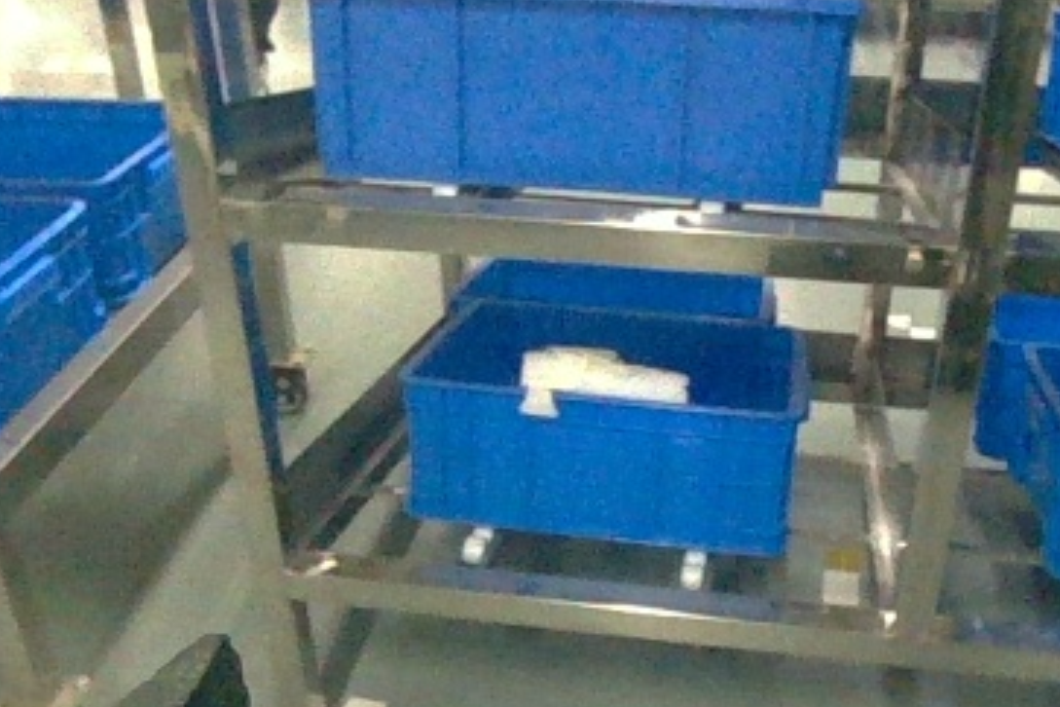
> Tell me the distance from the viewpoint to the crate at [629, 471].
124.2 cm.
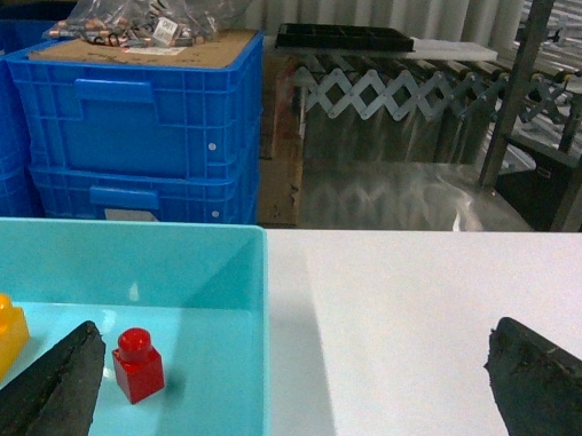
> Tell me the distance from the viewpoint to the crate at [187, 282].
47.2 cm.
